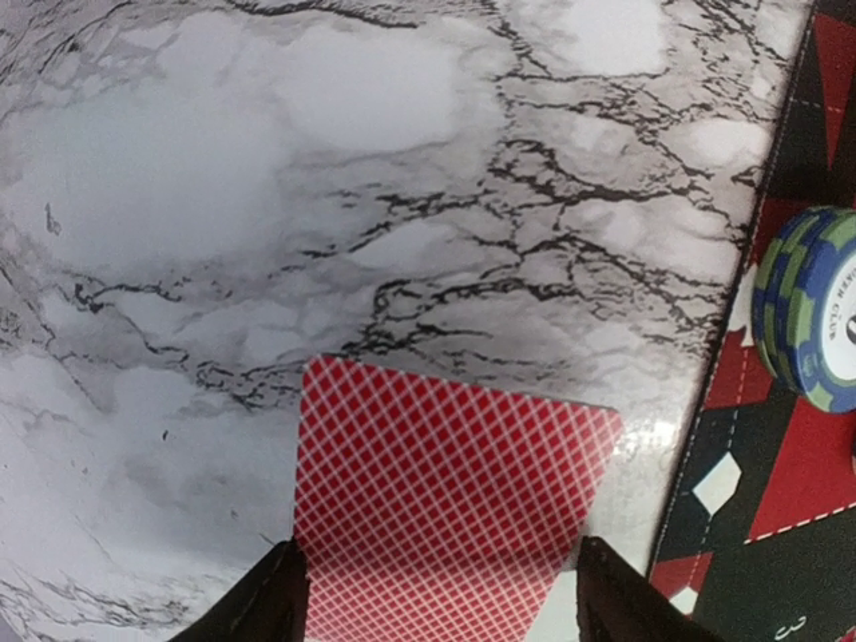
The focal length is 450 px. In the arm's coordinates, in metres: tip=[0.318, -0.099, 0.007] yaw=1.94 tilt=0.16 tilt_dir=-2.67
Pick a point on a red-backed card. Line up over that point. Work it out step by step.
Red-backed card: pixel (447, 494)
Spot straight below the gripper: (440, 565)
Offset right in the image ~ 0.003 m
Offset up in the image ~ 0.020 m
Image right, in the arm's axes = (cos(yaw), sin(yaw)) = (cos(1.94), sin(1.94)) = (-0.361, 0.933)
Image up, in the arm's axes = (-sin(yaw), cos(yaw)) = (-0.933, -0.361)
Move = offset right * image right + offset up * image up = 0.003 * (-0.361, 0.933) + 0.020 * (-0.933, -0.361) = (-0.020, -0.004) m
Target = tip + move = (0.318, -0.099) + (-0.020, -0.004) = (0.298, -0.103) m
Distance to move = sqrt((-0.020)**2 + (-0.004)**2) = 0.02040 m
Lined up before the move (within 0.02 m)? 0.02040 >= 0.02, so no
